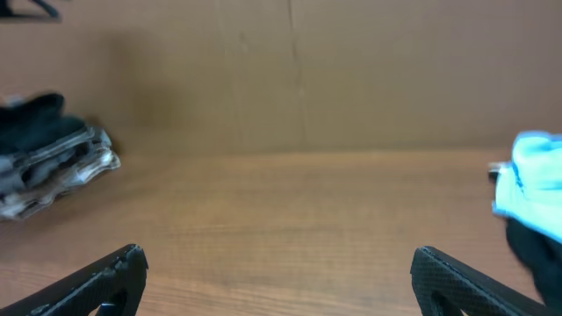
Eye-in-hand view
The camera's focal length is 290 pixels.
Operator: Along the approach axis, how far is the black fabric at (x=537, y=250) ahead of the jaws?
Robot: 7 in
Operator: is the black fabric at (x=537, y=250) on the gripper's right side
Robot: yep
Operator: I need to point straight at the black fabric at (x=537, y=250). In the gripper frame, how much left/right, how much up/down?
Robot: 11 in right, 6 in down
